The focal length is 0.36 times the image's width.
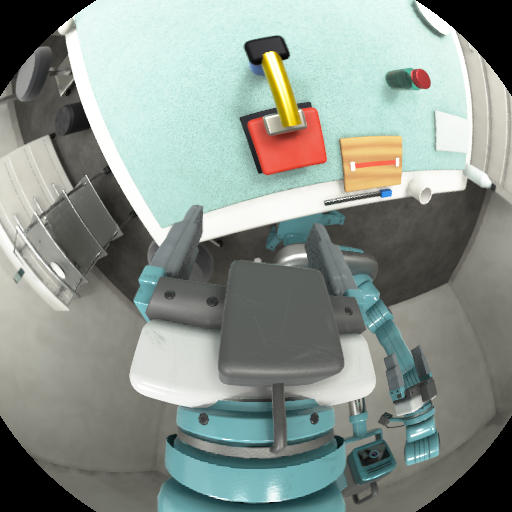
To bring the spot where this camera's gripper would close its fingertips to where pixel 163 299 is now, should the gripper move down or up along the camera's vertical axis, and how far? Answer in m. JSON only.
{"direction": "down", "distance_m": 0.043}

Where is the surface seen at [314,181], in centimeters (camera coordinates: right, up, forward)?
(18.2, 23.2, 51.3)

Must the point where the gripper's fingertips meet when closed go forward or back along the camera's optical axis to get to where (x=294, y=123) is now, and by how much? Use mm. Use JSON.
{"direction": "forward", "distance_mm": 81}

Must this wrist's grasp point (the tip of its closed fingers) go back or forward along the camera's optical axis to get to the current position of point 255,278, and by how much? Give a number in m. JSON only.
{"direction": "back", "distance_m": 0.104}

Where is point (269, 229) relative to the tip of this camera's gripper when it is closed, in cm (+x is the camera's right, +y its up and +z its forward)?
(11.6, 20.3, 140.2)

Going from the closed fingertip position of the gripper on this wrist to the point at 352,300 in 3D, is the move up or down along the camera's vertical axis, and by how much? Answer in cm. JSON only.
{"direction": "down", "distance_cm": 4.8}

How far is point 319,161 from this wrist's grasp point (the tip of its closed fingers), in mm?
319

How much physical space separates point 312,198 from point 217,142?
0.355m

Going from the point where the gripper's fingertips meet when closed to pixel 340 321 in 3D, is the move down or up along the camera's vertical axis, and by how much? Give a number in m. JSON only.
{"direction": "down", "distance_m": 0.054}

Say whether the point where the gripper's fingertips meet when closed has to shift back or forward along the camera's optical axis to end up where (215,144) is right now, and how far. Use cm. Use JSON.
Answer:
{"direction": "forward", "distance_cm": 28.5}

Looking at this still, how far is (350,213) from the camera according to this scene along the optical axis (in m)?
1.417

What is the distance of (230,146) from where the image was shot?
44.7 cm

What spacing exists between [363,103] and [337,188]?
0.306m

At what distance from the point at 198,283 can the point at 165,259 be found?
0.107ft

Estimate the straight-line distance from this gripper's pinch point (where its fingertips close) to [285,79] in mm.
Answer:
257

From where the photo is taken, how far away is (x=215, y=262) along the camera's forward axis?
183.3 cm

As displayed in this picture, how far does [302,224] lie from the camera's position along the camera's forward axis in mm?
1209

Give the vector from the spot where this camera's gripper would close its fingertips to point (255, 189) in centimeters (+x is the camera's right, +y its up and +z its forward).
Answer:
(-0.3, 18.1, 38.3)

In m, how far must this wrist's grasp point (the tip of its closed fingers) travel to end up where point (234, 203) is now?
0.448

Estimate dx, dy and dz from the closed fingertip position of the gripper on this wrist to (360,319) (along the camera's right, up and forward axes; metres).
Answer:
(0.047, -0.055, -0.085)
